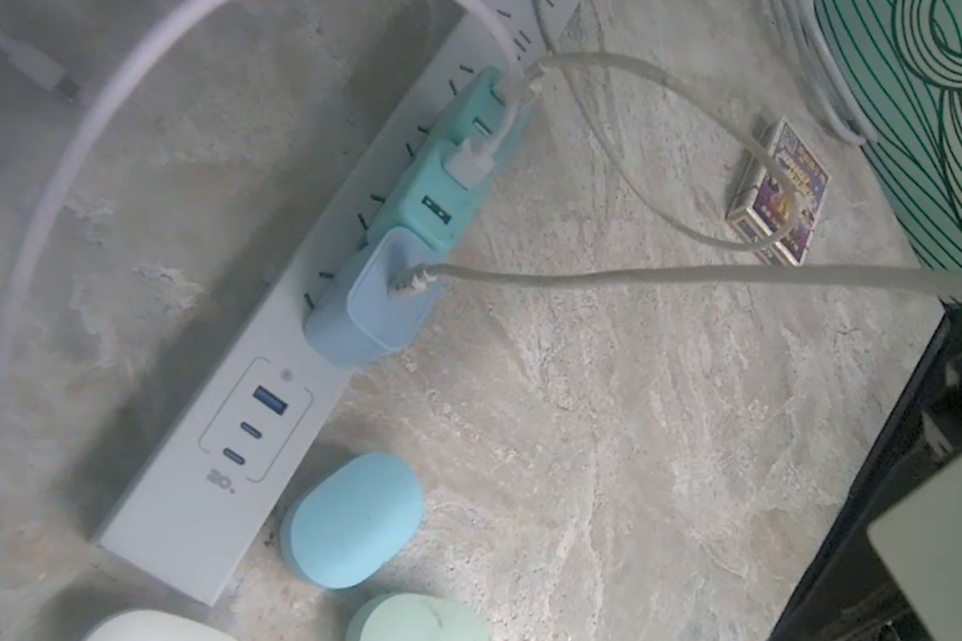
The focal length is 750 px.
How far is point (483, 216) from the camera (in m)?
0.390
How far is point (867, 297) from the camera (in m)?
0.580
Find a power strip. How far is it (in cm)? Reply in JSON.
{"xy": [187, 521], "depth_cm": 26.4}
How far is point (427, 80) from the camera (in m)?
0.348
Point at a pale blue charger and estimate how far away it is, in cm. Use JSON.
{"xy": [351, 526], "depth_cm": 30.2}
